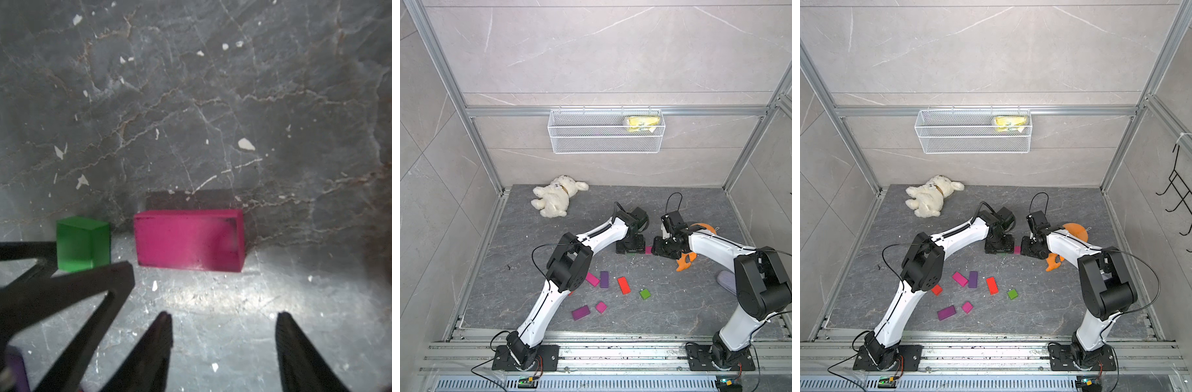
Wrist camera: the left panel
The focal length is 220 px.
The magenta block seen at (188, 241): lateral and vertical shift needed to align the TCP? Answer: Left: 0.022 m / up: 0.017 m
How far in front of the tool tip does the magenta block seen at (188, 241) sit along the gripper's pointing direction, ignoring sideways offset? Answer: About 0.031 m
